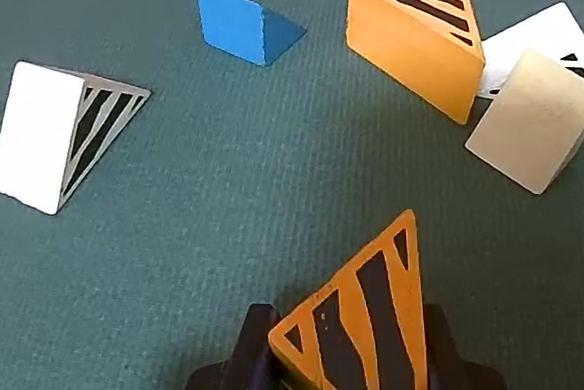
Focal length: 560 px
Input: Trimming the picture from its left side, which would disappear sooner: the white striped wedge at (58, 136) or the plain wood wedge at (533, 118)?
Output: the white striped wedge
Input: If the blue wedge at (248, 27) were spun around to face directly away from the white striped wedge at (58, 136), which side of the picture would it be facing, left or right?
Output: right
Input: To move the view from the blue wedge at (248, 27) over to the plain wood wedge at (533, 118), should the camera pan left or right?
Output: right
